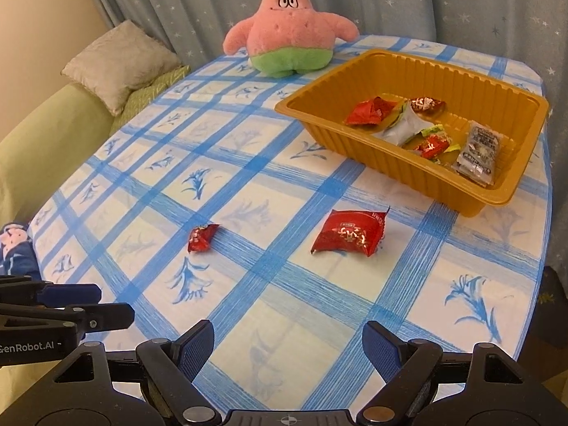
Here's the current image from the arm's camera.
Jaw opening for the larger red snack packet @ <350, 232>? (in cm)
It measures about 3.7 centimeters.
When you look at this picture and think about how far things are from the camera, which would you say is nearer, the orange plastic tray or the pink star plush toy?
The orange plastic tray is nearer.
The small red candy packet @ <202, 237> is how far from the camera? (in cm)
30.9 centimeters.
